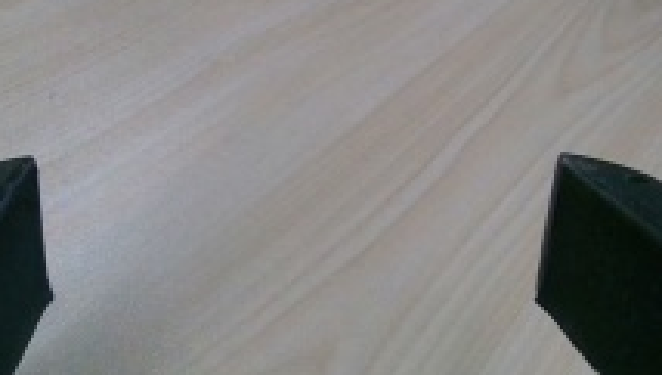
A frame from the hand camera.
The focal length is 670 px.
Input: Point x=471, y=119 — depth?
Output: Approx. 22.4 centimetres
Input: How far is point x=425, y=23 from me, looking through this camera?
Output: Approx. 23.7 centimetres
Input: I'd like the distance from the camera to point x=428, y=302.
Output: Approx. 18.3 centimetres
Input: How far is point x=419, y=44 from point x=471, y=119?
Output: Approx. 3.1 centimetres
Input: Check whether the distance from the camera to point x=419, y=44 exceeds 30 centimetres. Return a boolean.
Output: False
Input: Estimate the true distance between point x=310, y=125 and point x=202, y=4.
Output: Approx. 4.9 centimetres
Input: Need the closer of point x=437, y=23 and point x=310, y=125 to the camera.
Output: Point x=310, y=125
